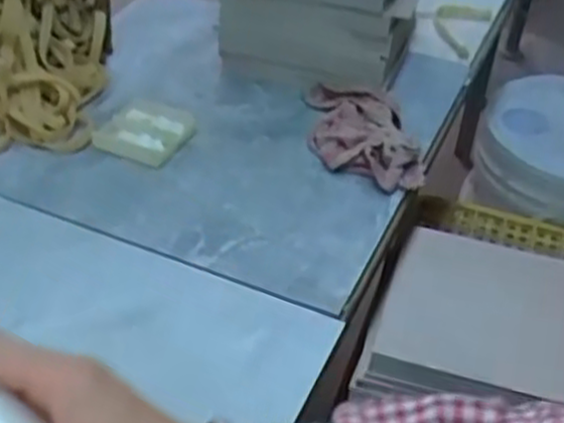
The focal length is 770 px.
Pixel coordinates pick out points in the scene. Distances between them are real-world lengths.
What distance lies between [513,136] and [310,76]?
613 mm

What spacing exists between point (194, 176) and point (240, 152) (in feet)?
0.188

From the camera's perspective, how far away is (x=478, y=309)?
86.0 cm

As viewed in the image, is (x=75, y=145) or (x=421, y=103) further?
(x=421, y=103)

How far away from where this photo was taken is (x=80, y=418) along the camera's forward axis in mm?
331

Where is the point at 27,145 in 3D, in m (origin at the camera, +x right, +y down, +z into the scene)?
(-0.228, -0.059, 0.696)

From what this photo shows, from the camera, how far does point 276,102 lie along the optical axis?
78.3cm

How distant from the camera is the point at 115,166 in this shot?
672mm

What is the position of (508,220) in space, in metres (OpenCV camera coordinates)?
(0.374, 0.014, 1.266)

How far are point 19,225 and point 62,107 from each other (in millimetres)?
143

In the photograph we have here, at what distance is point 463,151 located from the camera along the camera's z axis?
1.910m

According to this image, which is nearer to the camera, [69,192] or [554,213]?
[69,192]

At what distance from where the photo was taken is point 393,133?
0.688m

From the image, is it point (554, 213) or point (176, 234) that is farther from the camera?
point (554, 213)

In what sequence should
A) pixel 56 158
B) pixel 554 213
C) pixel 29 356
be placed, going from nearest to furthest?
pixel 29 356 < pixel 56 158 < pixel 554 213

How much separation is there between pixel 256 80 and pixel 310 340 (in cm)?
34.2

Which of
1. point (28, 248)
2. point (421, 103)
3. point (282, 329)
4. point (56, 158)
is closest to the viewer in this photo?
point (282, 329)

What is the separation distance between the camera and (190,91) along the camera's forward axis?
2.545 feet

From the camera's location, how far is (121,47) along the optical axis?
805 mm

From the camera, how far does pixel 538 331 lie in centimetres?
86.2

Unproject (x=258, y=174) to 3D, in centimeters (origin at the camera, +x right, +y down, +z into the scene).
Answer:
(-2.1, -3.2, 67.6)

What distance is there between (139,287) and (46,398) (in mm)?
239

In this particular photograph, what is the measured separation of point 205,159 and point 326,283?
0.181m
